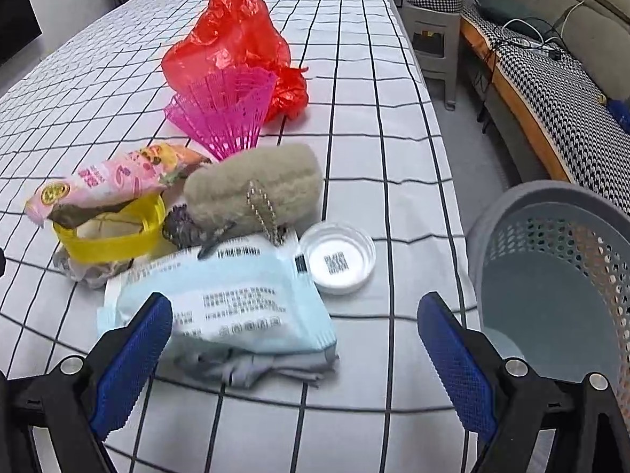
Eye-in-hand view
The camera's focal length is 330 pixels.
**Question:** If the white lid shifted slightly left in the frame, would the horizontal distance between the white lid and the pink snack wrapper shrink?
**Answer:** Yes

**Question:** If things can only be pushed rightward in the camera's view, which of the pink snack wrapper or the white lid should be pushed to widen the gap between them?
**Answer:** The white lid

